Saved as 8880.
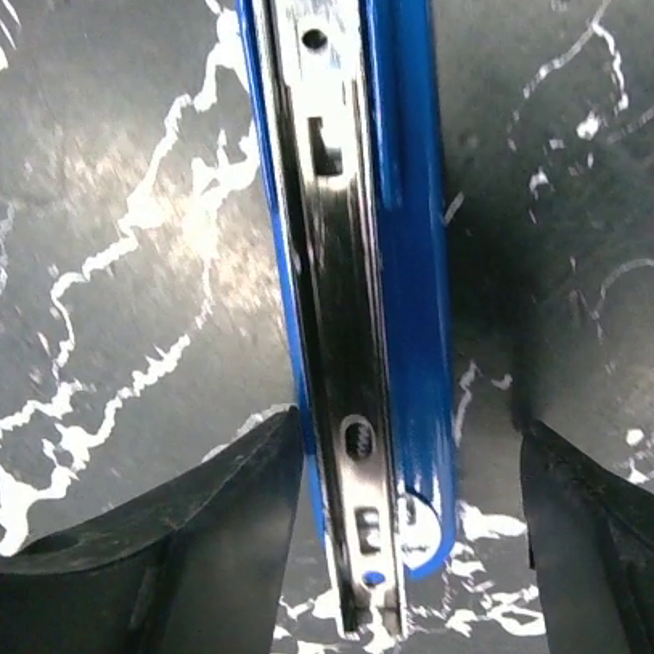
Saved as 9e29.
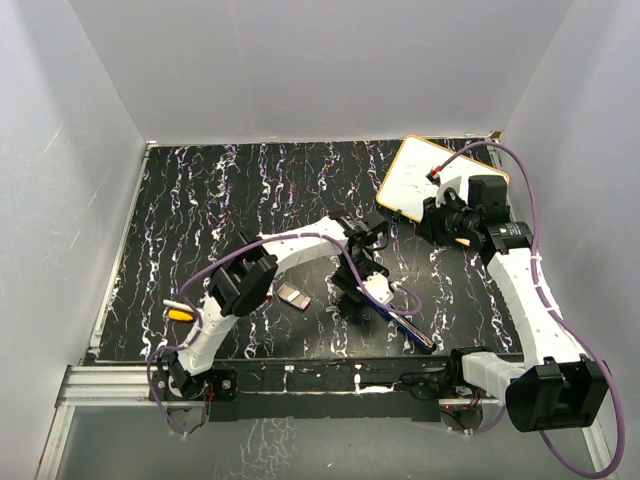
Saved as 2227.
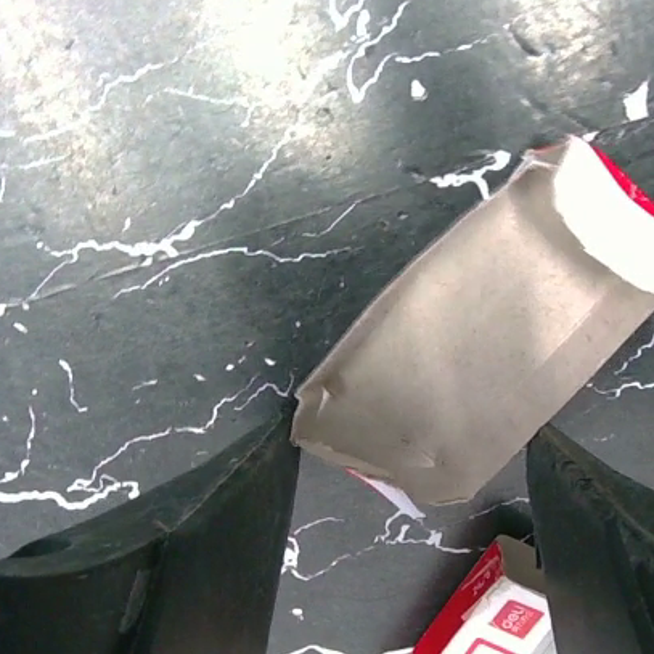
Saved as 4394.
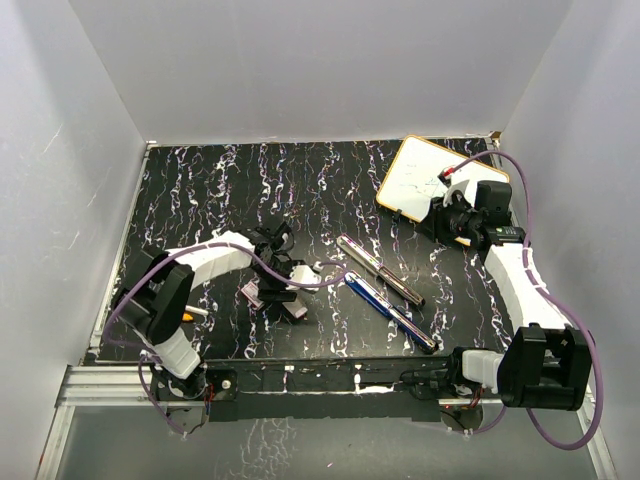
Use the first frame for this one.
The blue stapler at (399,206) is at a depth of 0.12m.
